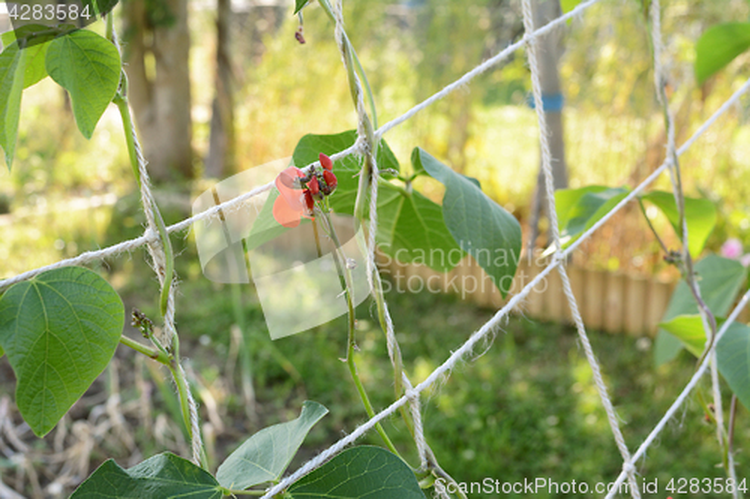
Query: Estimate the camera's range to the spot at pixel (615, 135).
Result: approx. 2.76 m
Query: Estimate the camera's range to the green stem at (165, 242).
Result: approx. 0.50 m
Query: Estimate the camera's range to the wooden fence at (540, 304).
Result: approx. 2.53 m
